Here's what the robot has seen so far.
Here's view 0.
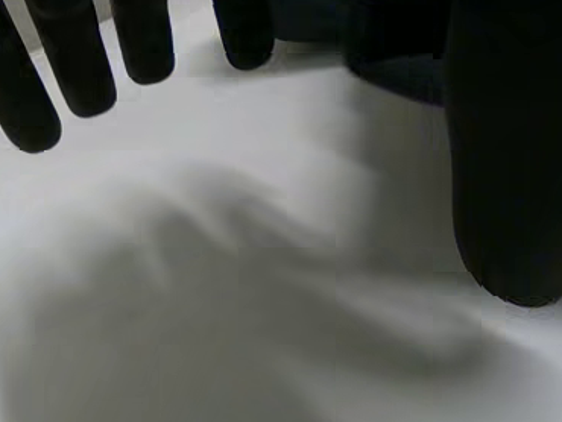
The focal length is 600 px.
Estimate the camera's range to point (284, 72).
Approximately 0.296 meters.

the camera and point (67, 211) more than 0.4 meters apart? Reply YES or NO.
NO.

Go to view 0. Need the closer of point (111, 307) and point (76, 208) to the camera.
Point (111, 307).

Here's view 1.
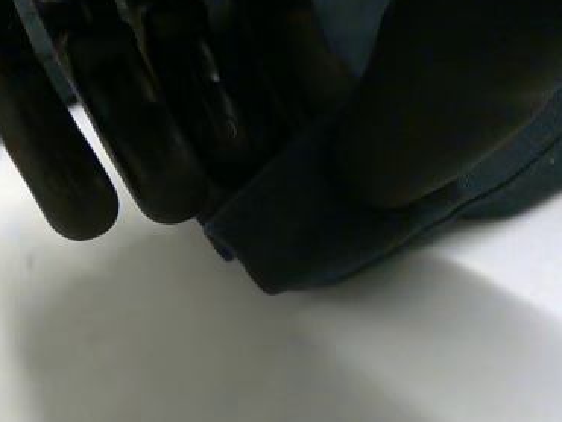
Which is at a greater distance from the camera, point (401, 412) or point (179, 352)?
Point (179, 352).

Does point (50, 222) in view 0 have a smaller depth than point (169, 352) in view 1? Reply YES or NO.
NO.

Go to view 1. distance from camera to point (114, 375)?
Approximately 0.130 meters.

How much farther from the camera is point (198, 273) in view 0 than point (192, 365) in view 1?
0.043 meters.

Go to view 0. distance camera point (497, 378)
Approximately 0.120 meters.

